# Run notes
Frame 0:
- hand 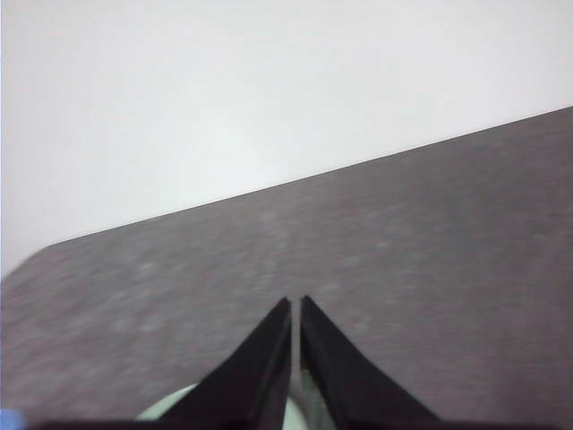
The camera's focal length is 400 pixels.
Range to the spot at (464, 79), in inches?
25.4 inches, roughly.
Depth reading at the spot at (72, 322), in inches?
The spot at (72, 322) sits about 24.0 inches away.
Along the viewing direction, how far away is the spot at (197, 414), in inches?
Maybe 2.7 inches.
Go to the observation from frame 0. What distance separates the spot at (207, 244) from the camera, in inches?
Roughly 26.8 inches.
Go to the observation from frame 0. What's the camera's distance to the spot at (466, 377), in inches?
Depth: 12.6 inches.
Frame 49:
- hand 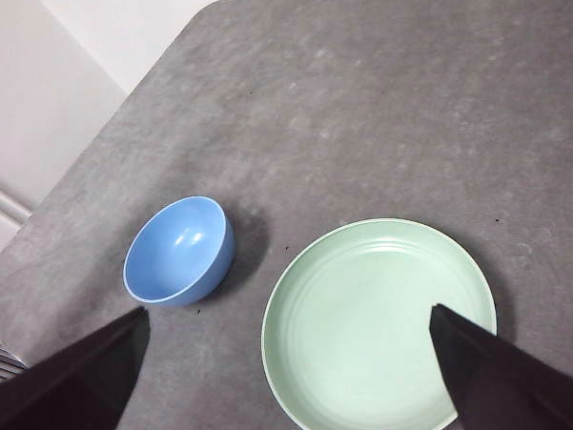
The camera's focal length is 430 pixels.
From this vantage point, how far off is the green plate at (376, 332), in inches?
About 14.6 inches.
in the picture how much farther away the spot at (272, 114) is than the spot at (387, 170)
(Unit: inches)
By about 6.1 inches.
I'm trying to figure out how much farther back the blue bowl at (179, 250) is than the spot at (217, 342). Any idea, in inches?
Approximately 3.6 inches.
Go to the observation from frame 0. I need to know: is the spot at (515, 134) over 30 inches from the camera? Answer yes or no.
no
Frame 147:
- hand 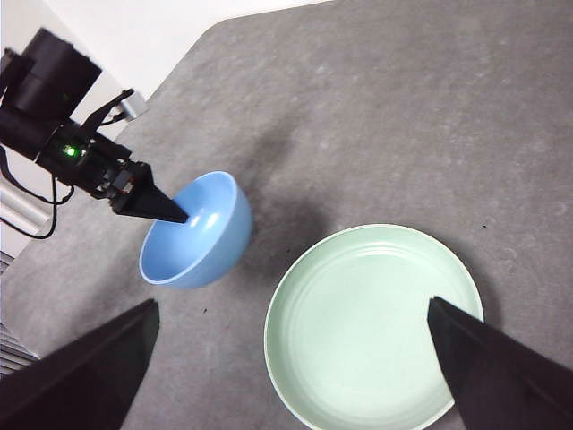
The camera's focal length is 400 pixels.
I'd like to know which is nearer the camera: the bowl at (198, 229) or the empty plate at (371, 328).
The empty plate sits closer.
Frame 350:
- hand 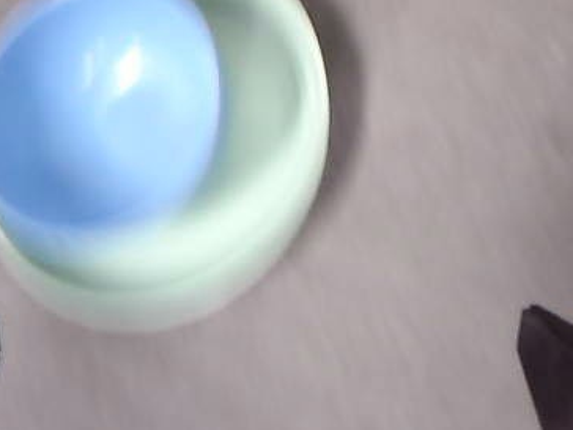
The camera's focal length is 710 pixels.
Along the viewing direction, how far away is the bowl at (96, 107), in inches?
Around 14.7 inches.
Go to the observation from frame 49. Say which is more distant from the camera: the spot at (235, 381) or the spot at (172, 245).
The spot at (172, 245) is further away.
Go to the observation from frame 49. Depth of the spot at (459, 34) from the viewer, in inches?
It's 21.5 inches away.
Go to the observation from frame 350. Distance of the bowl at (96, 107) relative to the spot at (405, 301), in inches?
Around 7.4 inches.
